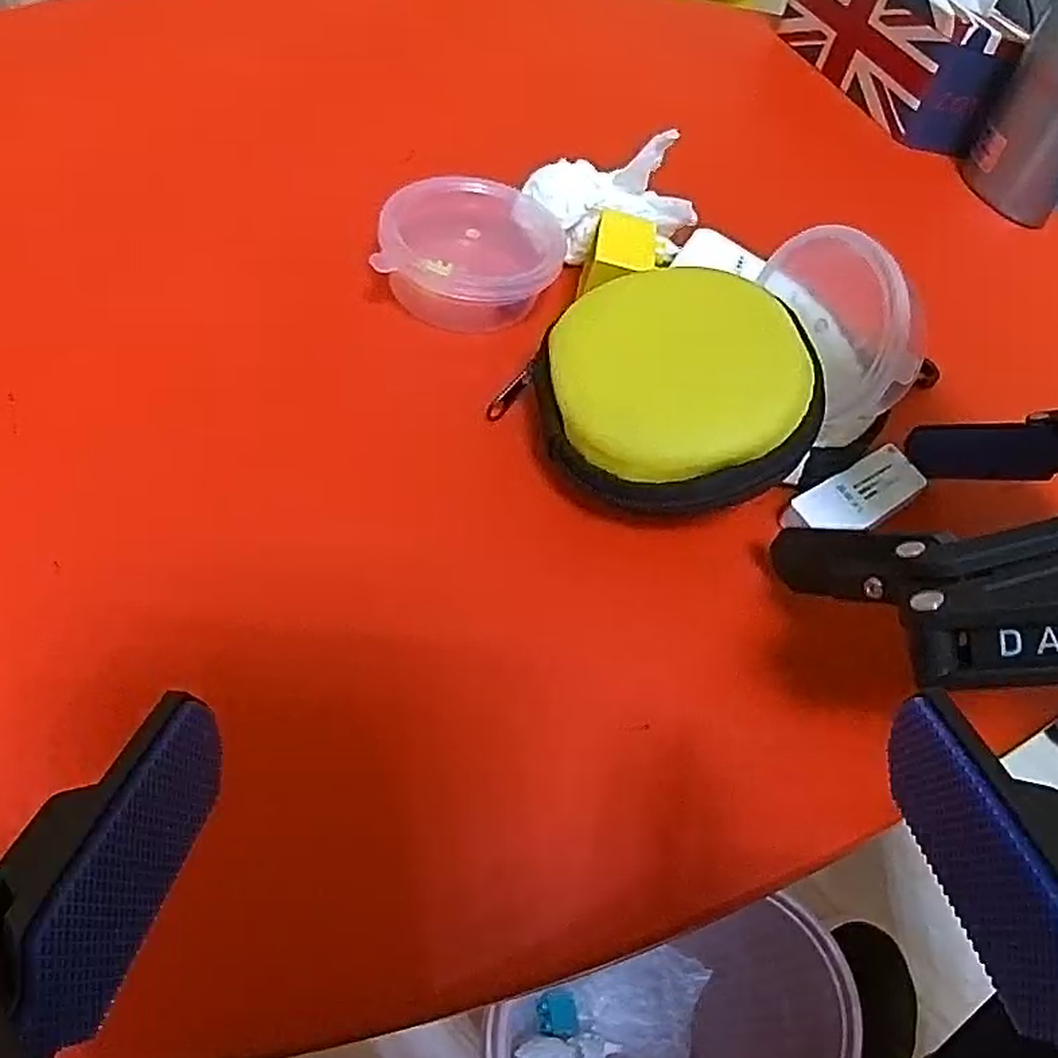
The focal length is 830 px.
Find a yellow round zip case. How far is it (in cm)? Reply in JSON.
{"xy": [677, 388], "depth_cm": 21.0}
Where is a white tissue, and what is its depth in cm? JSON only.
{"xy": [572, 187], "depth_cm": 27.0}
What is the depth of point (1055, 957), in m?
0.06
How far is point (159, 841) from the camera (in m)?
0.09
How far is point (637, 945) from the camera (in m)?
0.15
